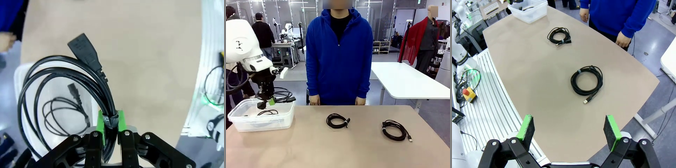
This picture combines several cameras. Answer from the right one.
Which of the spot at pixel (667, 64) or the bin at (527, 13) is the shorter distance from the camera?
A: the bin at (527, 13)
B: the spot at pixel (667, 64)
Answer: B
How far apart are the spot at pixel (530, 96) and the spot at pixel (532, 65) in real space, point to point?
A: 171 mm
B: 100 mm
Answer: A
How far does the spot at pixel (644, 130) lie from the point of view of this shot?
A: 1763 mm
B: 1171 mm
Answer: B
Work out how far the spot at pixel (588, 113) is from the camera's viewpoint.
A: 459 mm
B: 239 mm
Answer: A
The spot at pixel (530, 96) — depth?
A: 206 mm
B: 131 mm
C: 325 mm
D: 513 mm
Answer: D
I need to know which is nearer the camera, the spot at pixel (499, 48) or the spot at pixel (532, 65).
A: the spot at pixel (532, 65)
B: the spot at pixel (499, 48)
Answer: A
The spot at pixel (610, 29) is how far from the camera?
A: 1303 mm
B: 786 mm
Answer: B
